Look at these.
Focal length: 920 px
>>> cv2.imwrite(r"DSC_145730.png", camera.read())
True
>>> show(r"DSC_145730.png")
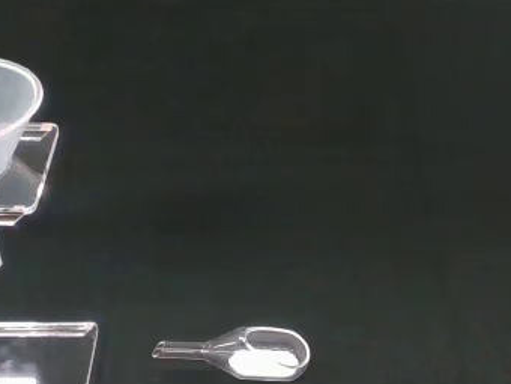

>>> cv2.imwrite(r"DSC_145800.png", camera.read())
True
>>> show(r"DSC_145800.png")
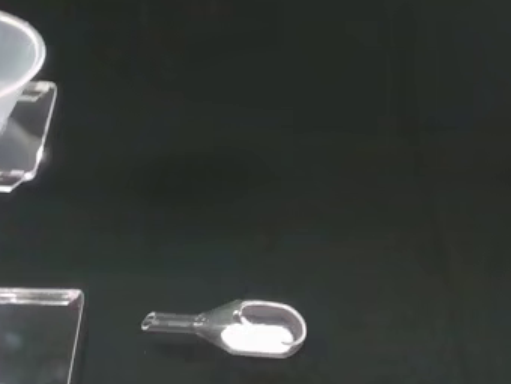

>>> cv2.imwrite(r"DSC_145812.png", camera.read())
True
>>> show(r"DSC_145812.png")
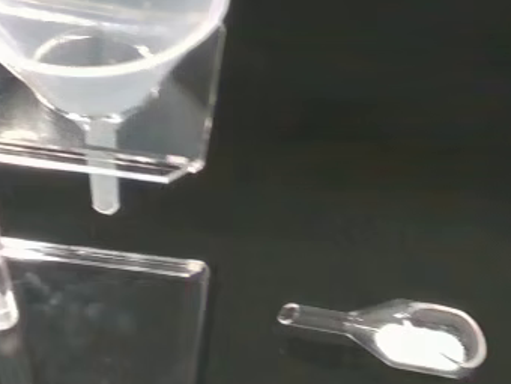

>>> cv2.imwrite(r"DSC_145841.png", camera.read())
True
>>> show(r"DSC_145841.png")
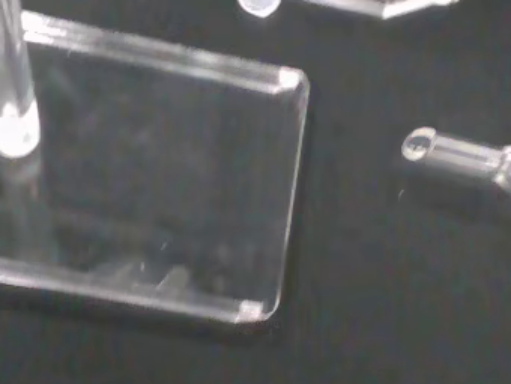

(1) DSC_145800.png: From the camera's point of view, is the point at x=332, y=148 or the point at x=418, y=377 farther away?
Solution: The point at x=332, y=148.
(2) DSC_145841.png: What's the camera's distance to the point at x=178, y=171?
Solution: Roughly 13.1 inches.
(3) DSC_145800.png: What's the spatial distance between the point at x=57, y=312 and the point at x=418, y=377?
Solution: Roughly 9.4 inches.
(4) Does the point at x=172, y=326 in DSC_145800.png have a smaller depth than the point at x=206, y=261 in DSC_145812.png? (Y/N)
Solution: N.
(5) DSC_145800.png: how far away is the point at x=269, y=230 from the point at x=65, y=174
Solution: Roughly 6.6 inches.
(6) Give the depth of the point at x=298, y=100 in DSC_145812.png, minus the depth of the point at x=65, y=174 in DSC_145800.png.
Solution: -4.9 inches.
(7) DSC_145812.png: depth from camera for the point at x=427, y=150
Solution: Roughly 22.6 inches.
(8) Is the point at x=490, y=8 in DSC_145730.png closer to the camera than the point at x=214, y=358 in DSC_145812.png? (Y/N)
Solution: N.
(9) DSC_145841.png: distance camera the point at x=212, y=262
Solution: Roughly 12.7 inches.
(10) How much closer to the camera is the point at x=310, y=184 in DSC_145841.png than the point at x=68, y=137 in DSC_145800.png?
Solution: 16.0 inches.
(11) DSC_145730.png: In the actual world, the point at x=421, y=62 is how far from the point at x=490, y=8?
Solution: Roughly 5.7 inches.
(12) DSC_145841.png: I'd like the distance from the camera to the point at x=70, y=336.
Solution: Roughly 12.1 inches.
